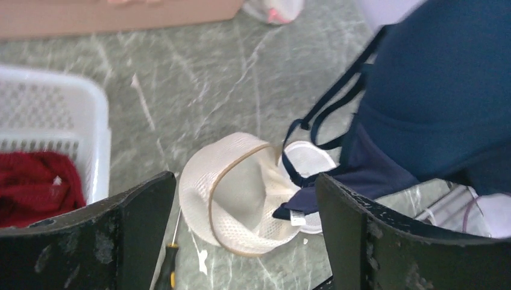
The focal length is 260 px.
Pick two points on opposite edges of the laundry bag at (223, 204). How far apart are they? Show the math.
Real size ≈ 15.3 cm
Opposite edges: (187, 222), (283, 176)
Size in pixels = √((283 - 187)² + (222 - 176)²) = 106 px
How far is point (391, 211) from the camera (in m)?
0.090
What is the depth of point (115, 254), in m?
0.086
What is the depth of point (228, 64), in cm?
49.2
